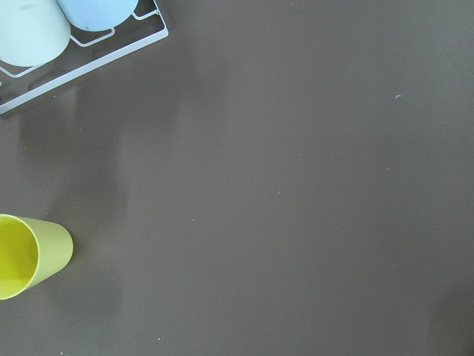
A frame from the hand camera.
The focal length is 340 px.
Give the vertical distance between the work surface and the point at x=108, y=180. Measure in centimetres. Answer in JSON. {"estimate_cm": 0.0}
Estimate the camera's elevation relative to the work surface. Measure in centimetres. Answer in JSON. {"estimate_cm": 39.2}
